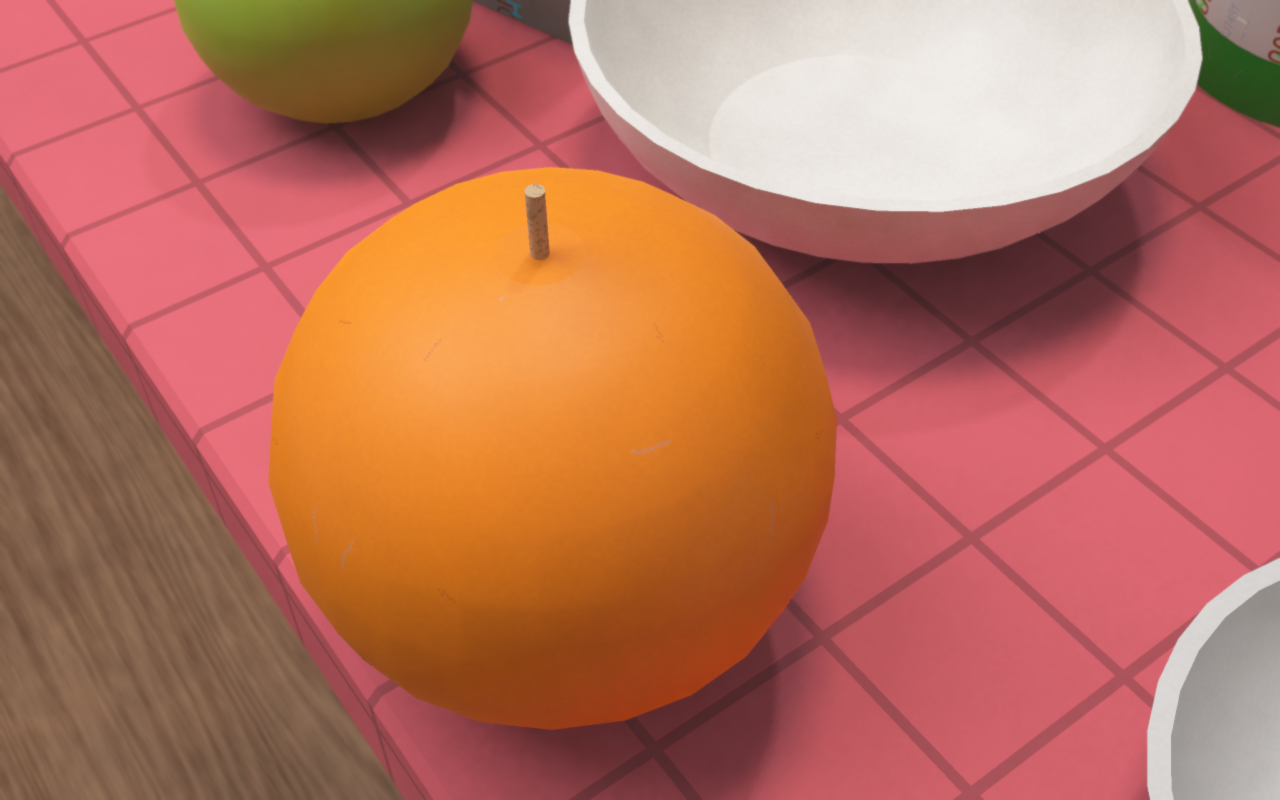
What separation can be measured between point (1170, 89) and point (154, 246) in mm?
206

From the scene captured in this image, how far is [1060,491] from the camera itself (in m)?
0.246

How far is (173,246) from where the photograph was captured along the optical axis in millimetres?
291

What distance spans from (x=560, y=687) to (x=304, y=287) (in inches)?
5.25

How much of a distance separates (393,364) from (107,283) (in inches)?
5.43

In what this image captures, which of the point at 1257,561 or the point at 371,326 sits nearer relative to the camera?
the point at 371,326

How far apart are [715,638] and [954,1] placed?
199mm

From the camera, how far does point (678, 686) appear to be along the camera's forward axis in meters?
0.187

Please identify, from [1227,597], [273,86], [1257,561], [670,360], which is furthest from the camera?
[273,86]

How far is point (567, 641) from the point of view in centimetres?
17.2

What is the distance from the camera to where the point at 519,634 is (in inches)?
6.74

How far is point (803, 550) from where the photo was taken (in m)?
0.188

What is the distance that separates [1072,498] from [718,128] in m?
0.117

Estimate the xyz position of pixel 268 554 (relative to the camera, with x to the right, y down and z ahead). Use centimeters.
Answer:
(-6.4, 2.7, 24.1)

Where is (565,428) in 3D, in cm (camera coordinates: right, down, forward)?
(-0.9, 0.3, 16.6)

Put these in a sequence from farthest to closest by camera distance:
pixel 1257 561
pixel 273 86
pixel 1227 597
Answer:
pixel 273 86
pixel 1257 561
pixel 1227 597

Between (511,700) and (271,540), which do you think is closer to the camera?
(511,700)

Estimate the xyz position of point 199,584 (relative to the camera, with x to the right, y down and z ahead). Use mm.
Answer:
(-413, 173, 1314)

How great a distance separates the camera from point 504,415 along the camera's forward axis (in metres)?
0.166

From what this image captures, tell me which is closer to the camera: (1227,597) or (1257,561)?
(1227,597)

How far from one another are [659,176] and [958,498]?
0.082 meters

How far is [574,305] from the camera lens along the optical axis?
0.564 ft

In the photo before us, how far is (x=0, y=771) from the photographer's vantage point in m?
1.187
